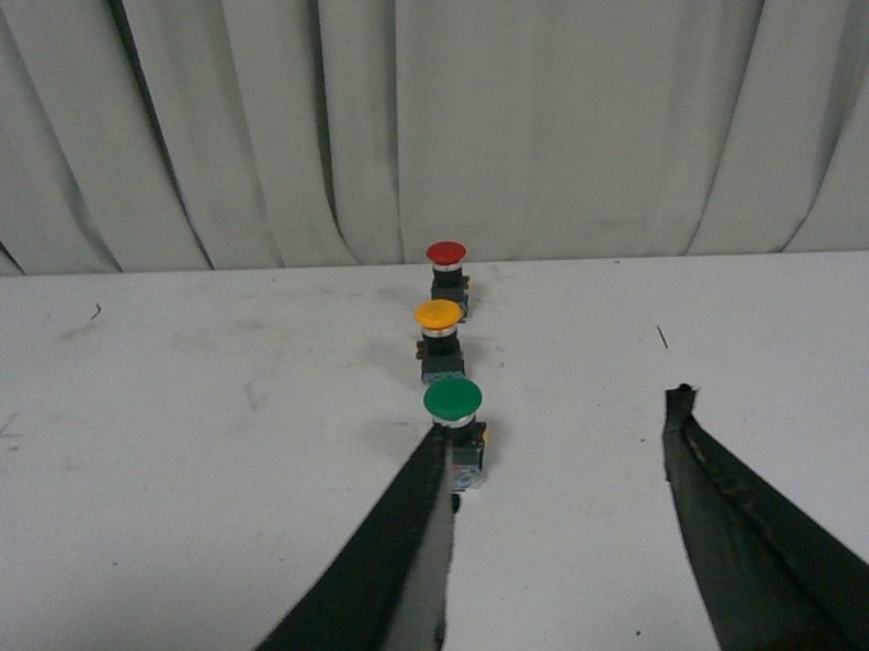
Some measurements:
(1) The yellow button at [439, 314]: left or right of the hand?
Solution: Left.
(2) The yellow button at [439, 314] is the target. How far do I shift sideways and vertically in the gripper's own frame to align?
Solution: 0.046 m left, then 0.184 m down.
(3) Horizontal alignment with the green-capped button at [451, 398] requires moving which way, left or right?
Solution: Left.
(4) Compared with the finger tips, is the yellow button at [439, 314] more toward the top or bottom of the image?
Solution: Top.
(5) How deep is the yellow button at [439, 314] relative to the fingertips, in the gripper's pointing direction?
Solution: Approximately 0.332 m.
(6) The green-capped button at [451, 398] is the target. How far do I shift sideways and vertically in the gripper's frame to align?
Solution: 0.031 m left, then 0.185 m down.
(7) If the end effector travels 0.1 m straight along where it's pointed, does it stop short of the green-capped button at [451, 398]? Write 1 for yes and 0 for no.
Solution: 1
